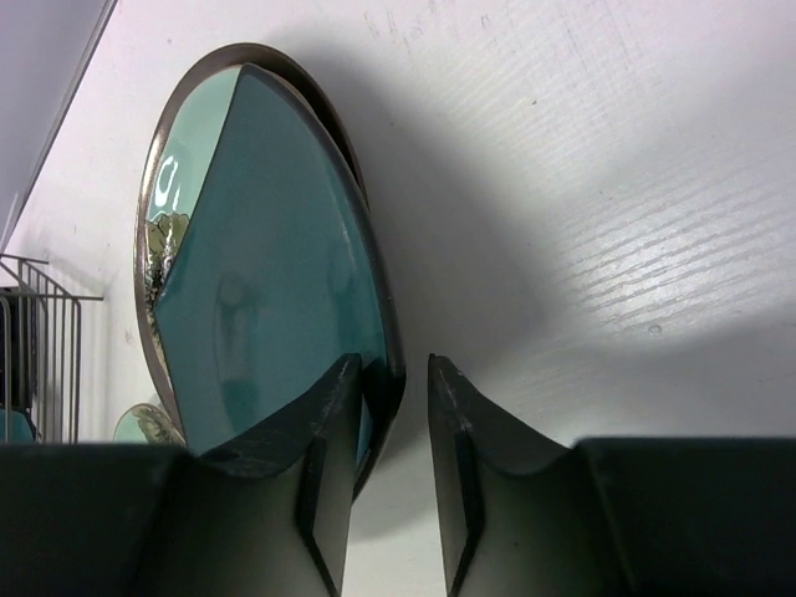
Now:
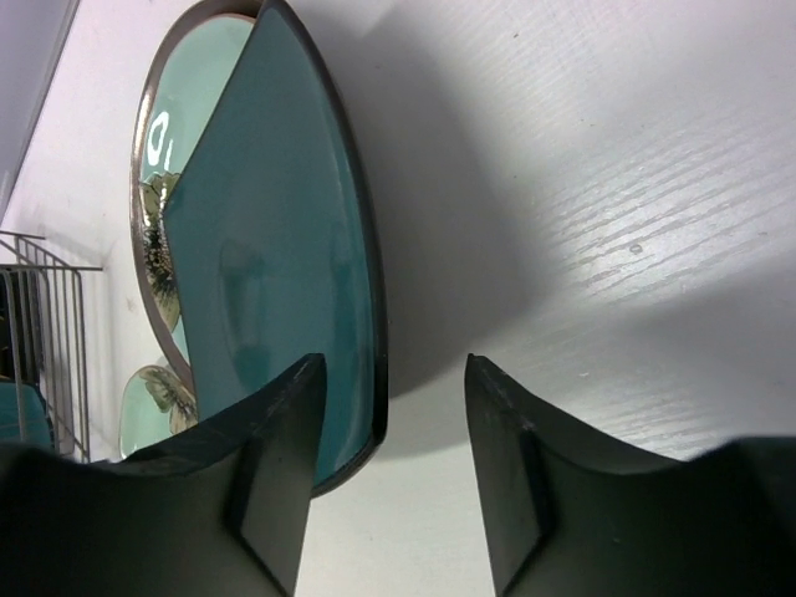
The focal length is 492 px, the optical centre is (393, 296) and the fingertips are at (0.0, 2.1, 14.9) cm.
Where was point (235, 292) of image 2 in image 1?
[230, 326]
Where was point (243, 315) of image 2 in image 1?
[236, 349]
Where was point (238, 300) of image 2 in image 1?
[232, 333]
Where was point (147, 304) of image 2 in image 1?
[144, 341]
